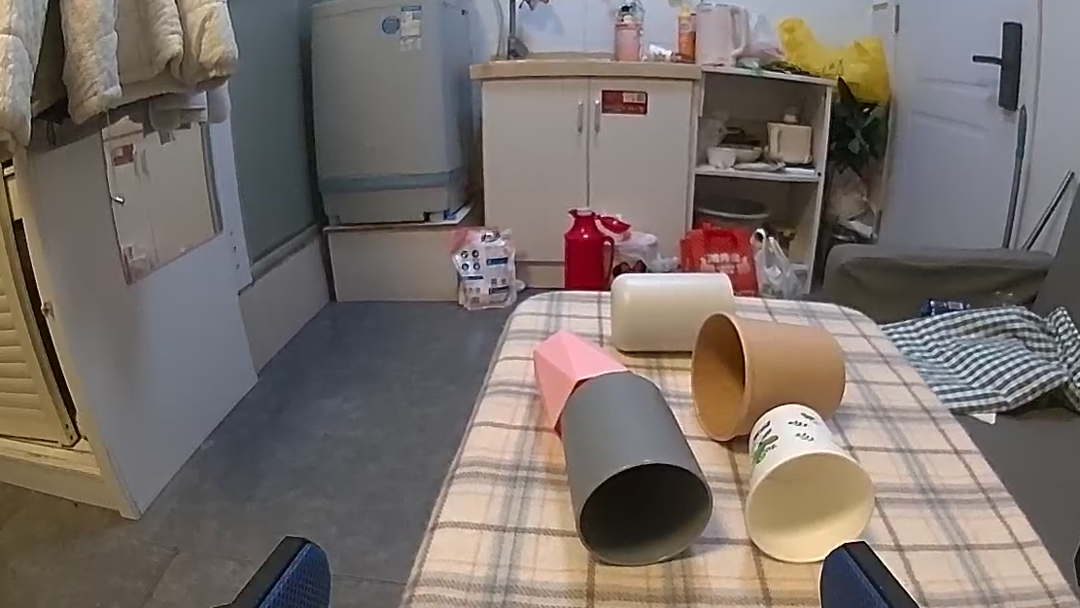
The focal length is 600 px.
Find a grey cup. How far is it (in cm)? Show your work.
Pixel: (642, 496)
Edges: (585, 383), (666, 559)
Apparent size = √((666 - 585)² + (559 - 383)²) = 194 px
Actual size ≈ 11.4 cm
Depth = focal length × actual size / apparent size = 600 × 11.4 / 194 = 35.3 cm
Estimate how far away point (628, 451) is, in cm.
29.7
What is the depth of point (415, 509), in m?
1.11
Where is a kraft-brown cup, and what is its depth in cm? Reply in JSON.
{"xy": [749, 364], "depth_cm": 37.6}
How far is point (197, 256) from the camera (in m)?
1.24
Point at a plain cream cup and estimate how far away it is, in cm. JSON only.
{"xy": [809, 496], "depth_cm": 30.3}
